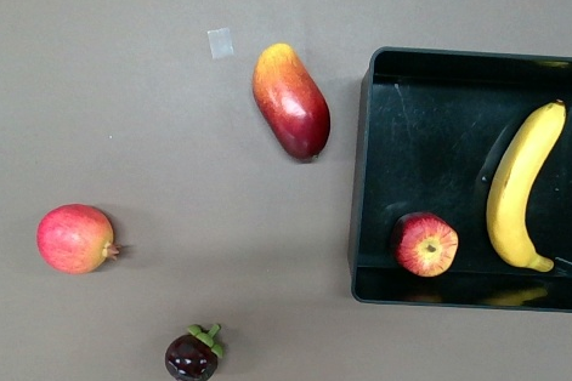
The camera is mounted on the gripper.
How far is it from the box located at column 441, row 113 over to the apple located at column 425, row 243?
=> 152mm
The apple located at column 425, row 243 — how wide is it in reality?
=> 70mm
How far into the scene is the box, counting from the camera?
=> 526mm
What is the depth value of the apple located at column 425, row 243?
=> 490mm
